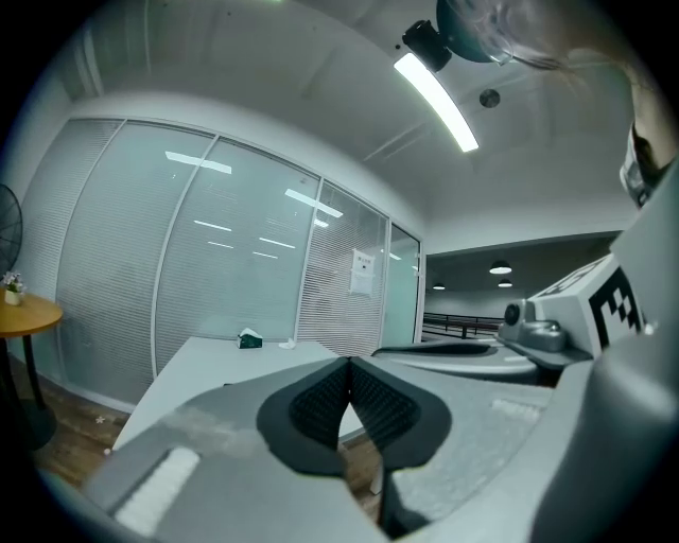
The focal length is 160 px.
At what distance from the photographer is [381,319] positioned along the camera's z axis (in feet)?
5.868

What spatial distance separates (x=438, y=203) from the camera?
2288mm

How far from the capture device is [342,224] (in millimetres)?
1568

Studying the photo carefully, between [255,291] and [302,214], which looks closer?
[255,291]

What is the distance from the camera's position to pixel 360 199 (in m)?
1.704

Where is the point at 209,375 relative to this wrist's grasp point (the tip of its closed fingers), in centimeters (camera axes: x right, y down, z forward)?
(-54.6, 37.0, 37.2)

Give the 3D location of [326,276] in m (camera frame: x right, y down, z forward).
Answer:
(-0.126, 0.026, 1.434)

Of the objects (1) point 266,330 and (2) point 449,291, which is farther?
(2) point 449,291

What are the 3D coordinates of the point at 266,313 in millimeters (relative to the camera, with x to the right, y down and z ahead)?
(-553, 303, 1129)

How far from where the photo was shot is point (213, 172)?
91.7cm

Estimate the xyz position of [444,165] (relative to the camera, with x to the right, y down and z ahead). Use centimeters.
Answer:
(160.9, -167.2, 195.4)

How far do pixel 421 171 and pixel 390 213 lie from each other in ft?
3.504

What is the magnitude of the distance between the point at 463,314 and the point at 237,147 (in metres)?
5.452

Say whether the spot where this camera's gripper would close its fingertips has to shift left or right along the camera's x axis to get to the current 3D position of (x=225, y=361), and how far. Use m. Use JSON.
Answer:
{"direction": "left", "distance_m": 0.586}

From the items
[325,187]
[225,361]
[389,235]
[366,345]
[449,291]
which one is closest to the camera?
[225,361]

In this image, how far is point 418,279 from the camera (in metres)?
2.324

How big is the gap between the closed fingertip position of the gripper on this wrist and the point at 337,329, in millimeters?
1437

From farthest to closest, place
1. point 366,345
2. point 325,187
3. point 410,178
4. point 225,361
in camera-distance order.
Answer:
1. point 410,178
2. point 366,345
3. point 325,187
4. point 225,361

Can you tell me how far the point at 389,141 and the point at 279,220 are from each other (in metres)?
1.682

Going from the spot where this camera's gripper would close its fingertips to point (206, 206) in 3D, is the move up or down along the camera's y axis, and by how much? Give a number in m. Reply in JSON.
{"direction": "up", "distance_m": 0.537}

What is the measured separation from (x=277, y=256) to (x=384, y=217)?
1.414 metres

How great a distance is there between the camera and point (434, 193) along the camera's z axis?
2391 mm

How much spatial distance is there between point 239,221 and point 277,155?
2.306ft

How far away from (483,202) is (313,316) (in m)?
2.606

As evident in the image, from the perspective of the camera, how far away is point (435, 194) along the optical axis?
7.772ft

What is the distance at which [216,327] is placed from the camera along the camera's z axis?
3.006 ft
